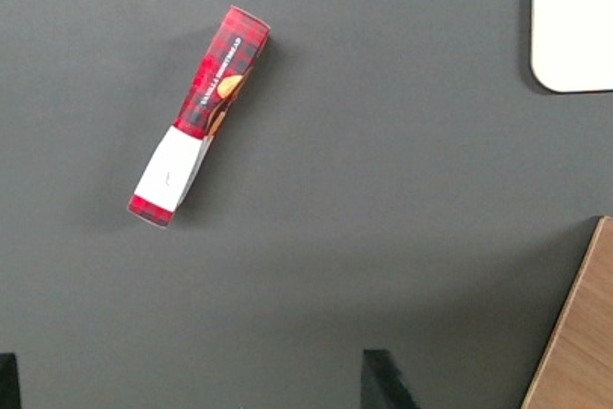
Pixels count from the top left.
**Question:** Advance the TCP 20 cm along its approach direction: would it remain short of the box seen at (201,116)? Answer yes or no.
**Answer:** yes

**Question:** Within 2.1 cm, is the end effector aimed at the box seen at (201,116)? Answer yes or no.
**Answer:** no

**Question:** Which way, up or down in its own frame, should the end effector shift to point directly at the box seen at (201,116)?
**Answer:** up

